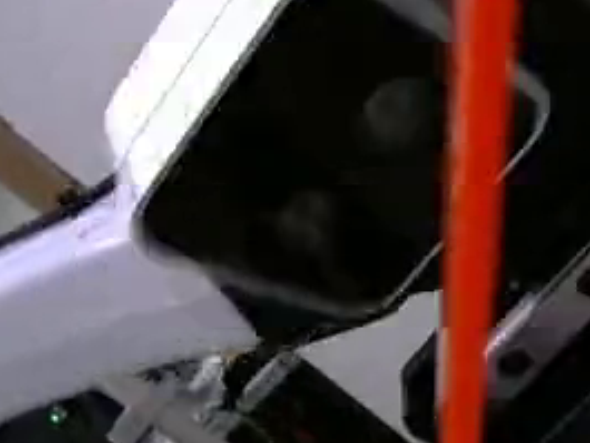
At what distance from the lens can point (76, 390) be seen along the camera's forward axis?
1.036ft

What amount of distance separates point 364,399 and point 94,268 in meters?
0.69

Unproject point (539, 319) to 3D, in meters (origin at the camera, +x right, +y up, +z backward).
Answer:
(0.041, -0.016, -0.141)

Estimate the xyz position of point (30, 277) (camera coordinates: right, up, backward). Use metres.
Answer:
(-0.083, -0.018, -0.295)

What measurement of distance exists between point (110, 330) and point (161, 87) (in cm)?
17.9

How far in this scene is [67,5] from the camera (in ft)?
2.77

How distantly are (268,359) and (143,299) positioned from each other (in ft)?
5.52

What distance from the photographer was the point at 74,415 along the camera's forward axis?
16.25 inches

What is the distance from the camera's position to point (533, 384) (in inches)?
5.78

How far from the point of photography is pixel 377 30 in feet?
0.34

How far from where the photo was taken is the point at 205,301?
262mm

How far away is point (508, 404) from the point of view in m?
0.15

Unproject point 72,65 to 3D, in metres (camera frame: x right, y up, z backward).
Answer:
(-0.203, 0.144, -0.864)

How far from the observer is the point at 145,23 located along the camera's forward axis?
32.82 inches

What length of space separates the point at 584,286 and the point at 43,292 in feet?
0.66

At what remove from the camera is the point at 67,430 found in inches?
16.11
